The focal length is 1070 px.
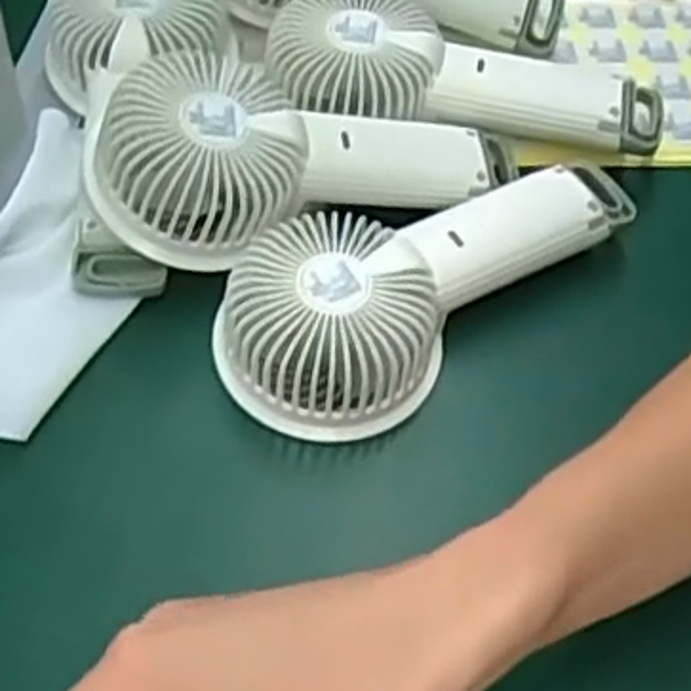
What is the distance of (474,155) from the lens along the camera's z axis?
18.27 inches

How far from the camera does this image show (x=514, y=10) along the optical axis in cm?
51.3

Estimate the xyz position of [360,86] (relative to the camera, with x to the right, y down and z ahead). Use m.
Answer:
(0.007, -0.116, 0.471)

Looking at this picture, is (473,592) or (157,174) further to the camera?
(157,174)

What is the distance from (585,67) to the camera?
0.520 metres

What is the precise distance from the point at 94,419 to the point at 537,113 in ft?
0.763

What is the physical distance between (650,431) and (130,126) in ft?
0.722

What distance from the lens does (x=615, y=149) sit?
482 mm

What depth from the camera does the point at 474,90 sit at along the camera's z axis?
47.3cm

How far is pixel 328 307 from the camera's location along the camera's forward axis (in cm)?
39.5

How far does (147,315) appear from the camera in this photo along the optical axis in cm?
43.2

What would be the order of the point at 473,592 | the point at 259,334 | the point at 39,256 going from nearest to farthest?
the point at 473,592
the point at 259,334
the point at 39,256

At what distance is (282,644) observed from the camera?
27.8cm

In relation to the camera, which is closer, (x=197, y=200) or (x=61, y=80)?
(x=197, y=200)

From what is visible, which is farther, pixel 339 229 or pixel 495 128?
pixel 495 128

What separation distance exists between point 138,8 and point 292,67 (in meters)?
0.076

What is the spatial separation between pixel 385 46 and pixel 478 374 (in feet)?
0.499

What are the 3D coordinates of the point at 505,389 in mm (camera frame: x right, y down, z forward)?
(67, 18, 452)

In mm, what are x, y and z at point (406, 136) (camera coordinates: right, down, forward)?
(26, -90, 455)

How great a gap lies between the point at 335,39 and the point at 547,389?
0.182m

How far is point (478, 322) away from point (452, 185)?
62 mm

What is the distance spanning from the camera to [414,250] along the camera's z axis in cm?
41.9

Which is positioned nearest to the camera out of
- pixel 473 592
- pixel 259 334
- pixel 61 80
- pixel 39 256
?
pixel 473 592
